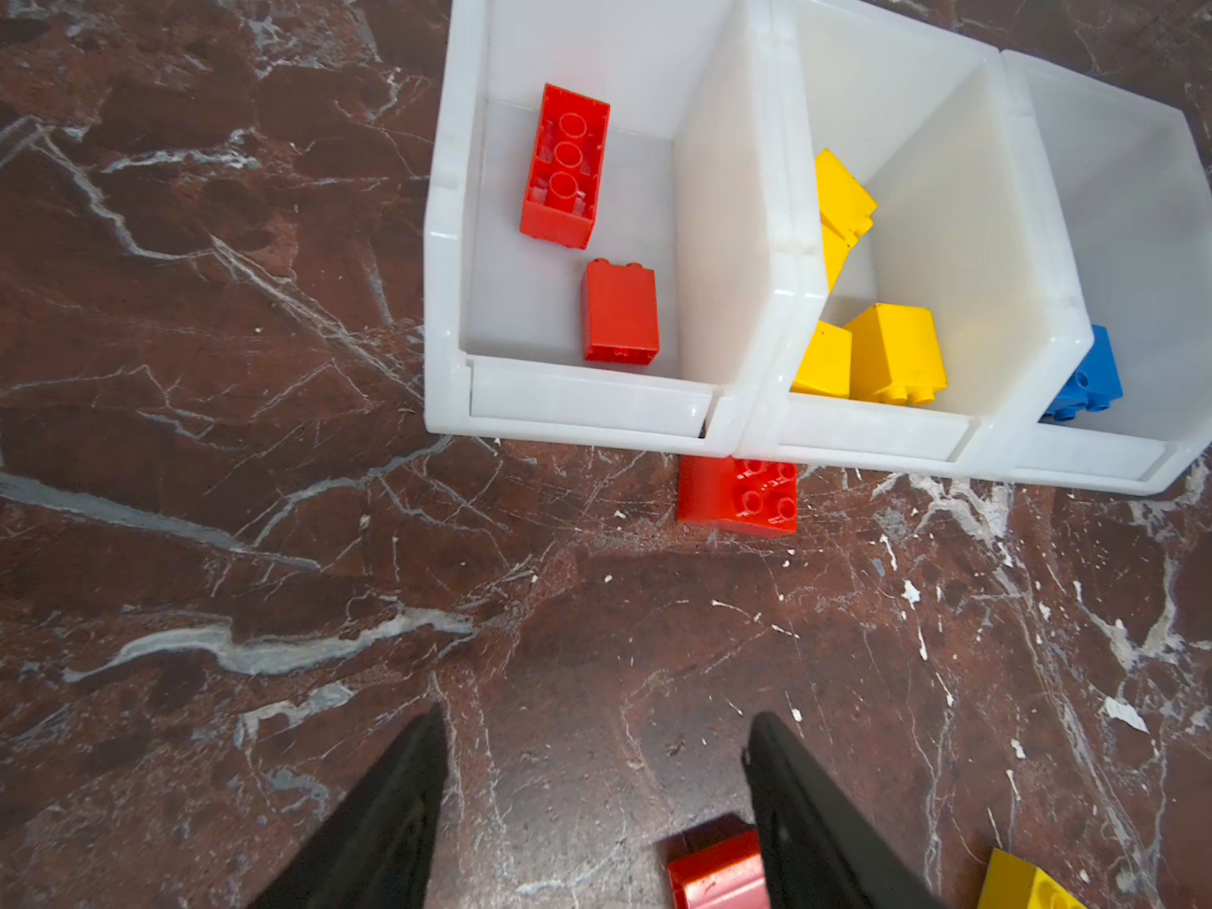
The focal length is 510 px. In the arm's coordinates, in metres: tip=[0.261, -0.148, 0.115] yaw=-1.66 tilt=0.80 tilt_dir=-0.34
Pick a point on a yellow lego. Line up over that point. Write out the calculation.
Yellow lego: at (898, 373)
Going straight down, the gripper lands at: (519, 683)
Offset right in the picture ≈ 0.164 m
Offset up in the picture ≈ 0.121 m
Picture right, in the arm's axes = (cos(yaw), sin(yaw)) = (cos(-1.66), sin(-1.66)) = (-0.089, -0.996)
Picture up, in the arm's axes = (-sin(yaw), cos(yaw)) = (0.996, -0.089)
Move = offset right × picture right + offset up × picture up = 0.164 × (-0.089, -0.996) + 0.121 × (0.996, -0.089) = (0.106, -0.174) m
Target = tip + move = (0.261, -0.148) + (0.106, -0.174) = (0.367, -0.322) m
Distance to move = √(0.106² + (-0.174)²) = 0.204 m
Lined up already (within 0.02 m)? 0.204 ≥ 0.02, so no
